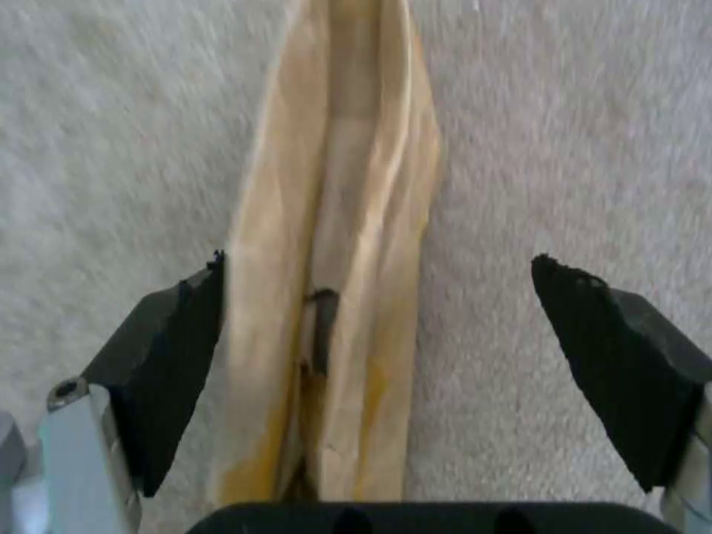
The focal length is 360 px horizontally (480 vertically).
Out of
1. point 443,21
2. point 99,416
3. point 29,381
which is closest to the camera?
point 99,416

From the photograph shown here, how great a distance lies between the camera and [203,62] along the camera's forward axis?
0.15 m

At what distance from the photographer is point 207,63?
0.509 feet

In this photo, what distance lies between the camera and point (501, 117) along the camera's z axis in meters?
0.17

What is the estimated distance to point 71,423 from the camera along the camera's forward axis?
0.06 m

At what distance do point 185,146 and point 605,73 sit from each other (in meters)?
0.20

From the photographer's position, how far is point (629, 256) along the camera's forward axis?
6.84 inches

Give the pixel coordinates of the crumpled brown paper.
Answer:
(334,311)

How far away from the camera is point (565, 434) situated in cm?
16.5

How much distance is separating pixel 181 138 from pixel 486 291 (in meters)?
0.14

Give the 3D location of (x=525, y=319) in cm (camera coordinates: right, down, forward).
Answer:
(7.8, 1.8, 16.6)

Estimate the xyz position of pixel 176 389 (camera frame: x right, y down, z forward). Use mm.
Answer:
(-43, 22, 86)

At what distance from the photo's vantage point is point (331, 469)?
4.35 inches

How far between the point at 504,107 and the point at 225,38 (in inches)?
5.11

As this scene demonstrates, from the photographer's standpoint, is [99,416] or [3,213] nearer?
[99,416]

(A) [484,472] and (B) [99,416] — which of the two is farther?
(A) [484,472]

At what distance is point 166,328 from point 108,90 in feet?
0.37

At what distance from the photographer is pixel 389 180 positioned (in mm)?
120
